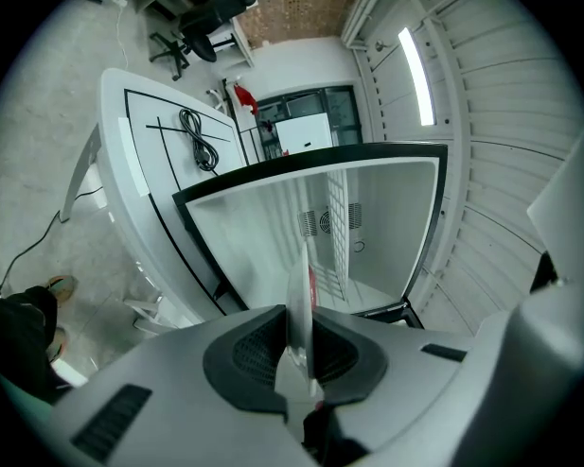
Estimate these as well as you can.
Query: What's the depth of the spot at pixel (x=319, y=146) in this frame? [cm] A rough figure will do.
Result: About 225cm.
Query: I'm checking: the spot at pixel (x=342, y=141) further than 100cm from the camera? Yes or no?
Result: Yes.
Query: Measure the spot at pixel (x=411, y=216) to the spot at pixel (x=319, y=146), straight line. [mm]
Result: About 2511mm.
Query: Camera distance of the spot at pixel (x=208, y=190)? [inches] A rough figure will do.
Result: About 7in.
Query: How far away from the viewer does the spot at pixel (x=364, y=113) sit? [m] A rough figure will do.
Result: About 2.25m.
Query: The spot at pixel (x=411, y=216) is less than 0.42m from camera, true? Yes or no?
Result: Yes.
